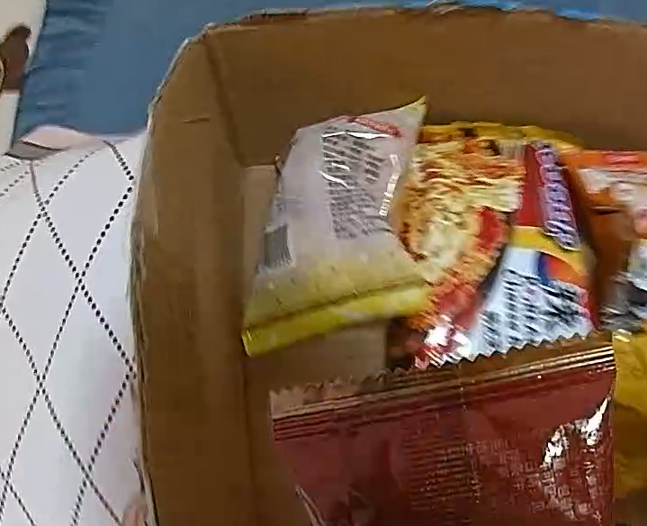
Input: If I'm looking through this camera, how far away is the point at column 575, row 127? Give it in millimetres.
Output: Around 283 millimetres
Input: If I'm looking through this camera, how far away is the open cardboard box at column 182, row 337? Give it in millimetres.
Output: Around 202 millimetres
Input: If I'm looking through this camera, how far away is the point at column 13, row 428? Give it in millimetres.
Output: Around 290 millimetres
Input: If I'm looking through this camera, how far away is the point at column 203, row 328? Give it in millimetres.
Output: Around 223 millimetres
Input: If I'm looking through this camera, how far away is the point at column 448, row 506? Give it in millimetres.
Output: Around 91 millimetres
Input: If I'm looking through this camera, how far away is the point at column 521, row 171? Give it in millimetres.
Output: Around 264 millimetres
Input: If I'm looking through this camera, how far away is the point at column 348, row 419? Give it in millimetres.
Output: Around 100 millimetres
